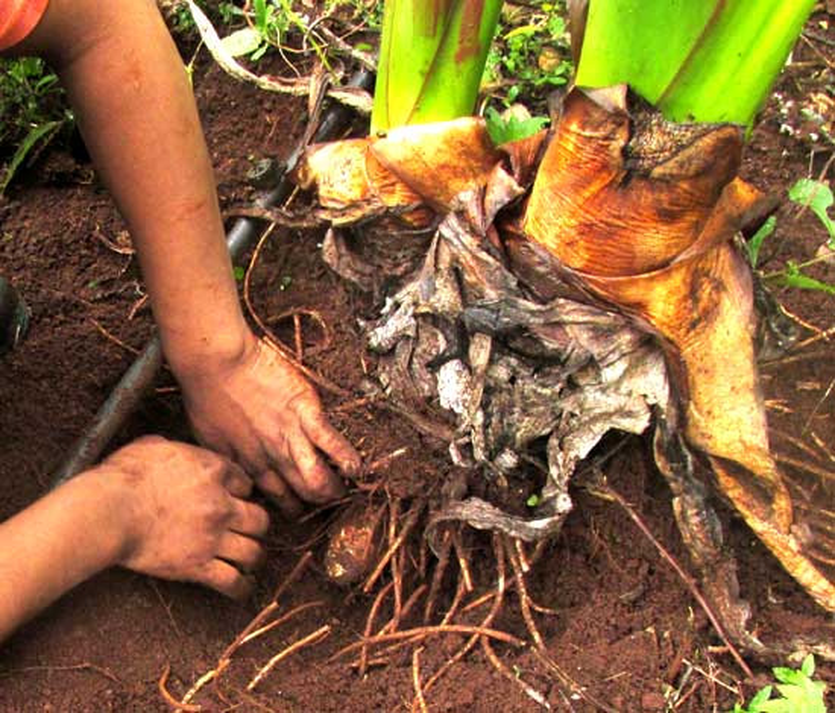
Looking through the camera, the green leaf at (512, 126) is about 1.44m away.
As the crow flies, the green leaf at (512, 126) to the black irrigation tube at (152, 348) is 0.42m.
